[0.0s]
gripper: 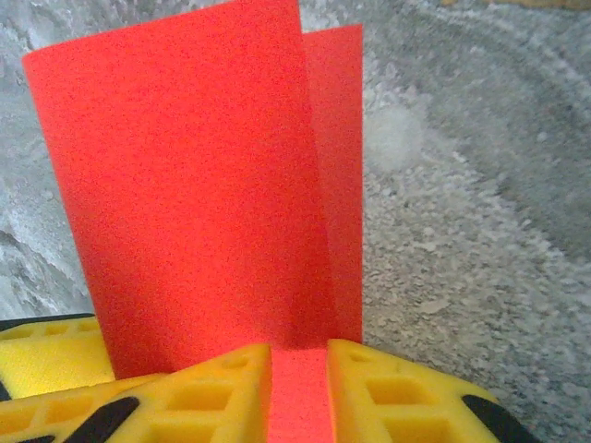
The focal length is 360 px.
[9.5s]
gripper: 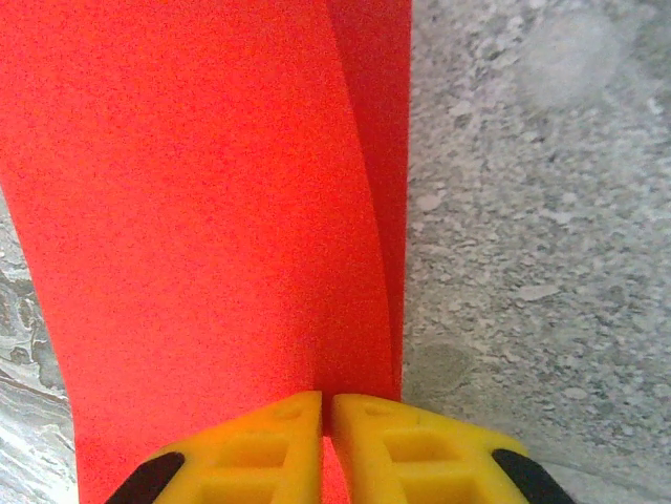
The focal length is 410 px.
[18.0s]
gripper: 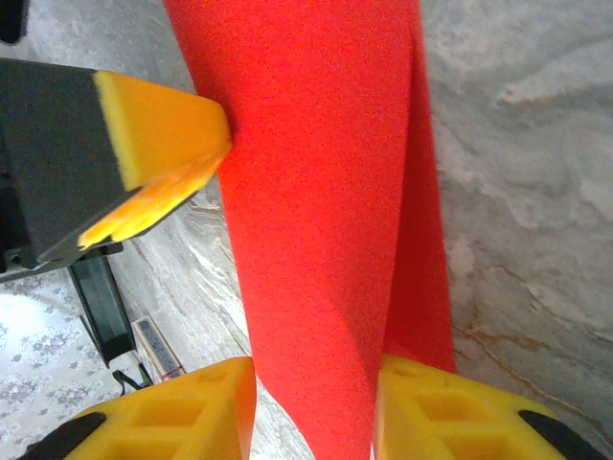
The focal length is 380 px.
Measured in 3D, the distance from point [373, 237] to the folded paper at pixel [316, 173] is 24 millimeters.
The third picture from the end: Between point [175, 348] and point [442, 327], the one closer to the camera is point [442, 327].
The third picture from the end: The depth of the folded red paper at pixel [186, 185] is 91 millimeters.
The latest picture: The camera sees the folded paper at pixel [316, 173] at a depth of 105 millimeters.
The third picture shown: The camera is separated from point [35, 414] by 639 millimeters.
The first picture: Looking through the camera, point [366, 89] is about 67 millimeters away.
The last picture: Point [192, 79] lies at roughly 141 millimeters from the camera.
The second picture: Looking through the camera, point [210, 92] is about 71 millimeters away.
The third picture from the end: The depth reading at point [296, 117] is 75 millimeters.
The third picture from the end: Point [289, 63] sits 73 millimeters from the camera.
